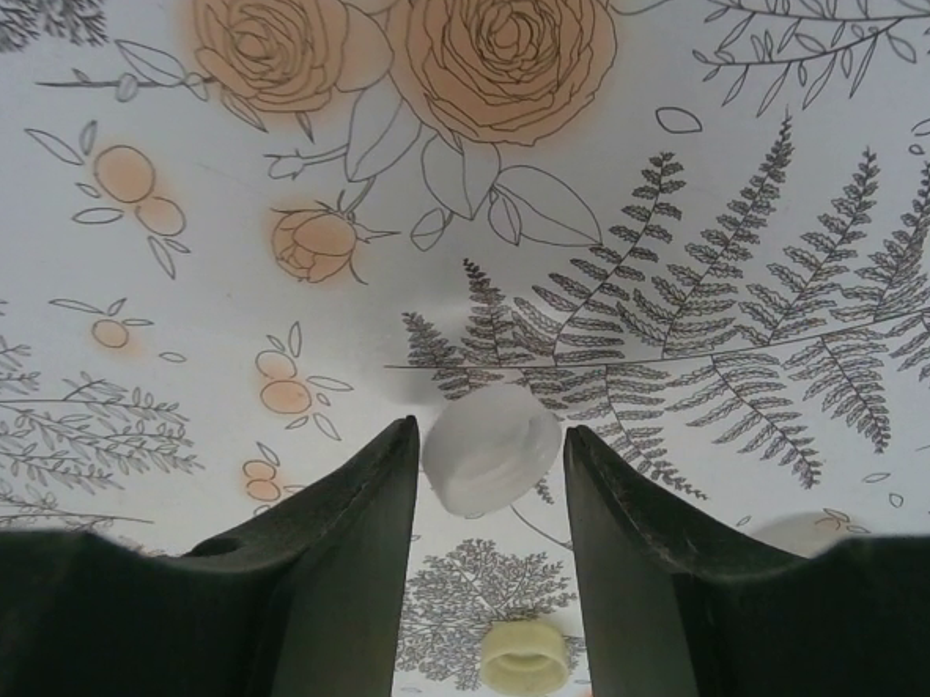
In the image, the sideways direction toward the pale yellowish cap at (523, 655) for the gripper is right.
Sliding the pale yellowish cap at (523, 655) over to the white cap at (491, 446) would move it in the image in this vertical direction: up.
